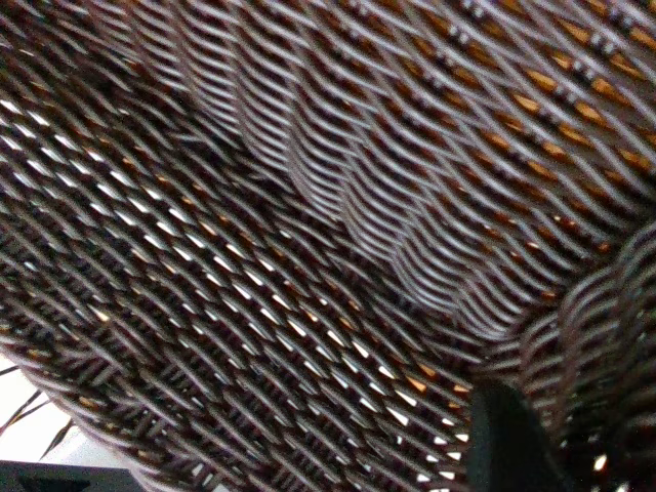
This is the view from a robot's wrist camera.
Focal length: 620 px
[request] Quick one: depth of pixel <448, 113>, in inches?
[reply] 6.4 in
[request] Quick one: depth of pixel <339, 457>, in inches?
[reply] 7.4 in
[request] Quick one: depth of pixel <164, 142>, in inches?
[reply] 8.8 in
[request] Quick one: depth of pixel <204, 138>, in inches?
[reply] 8.8 in
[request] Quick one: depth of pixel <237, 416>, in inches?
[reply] 7.4 in
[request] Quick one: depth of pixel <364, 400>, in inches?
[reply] 7.8 in
